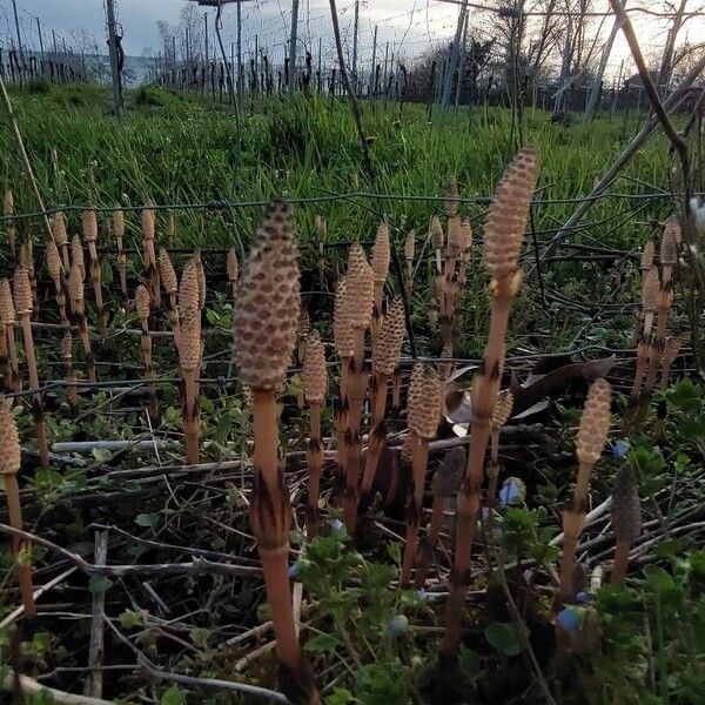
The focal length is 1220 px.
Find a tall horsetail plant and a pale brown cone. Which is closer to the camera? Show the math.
Tall horsetail plant: pixel (491, 367), depth ≈ 37.3 cm
Pale brown cone: pixel (268, 302), depth ≈ 31.9 cm
Depths: 31.9 < 37.3
Answer: pale brown cone
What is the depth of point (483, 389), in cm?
37.4
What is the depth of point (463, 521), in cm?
39.8
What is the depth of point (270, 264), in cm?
31.7
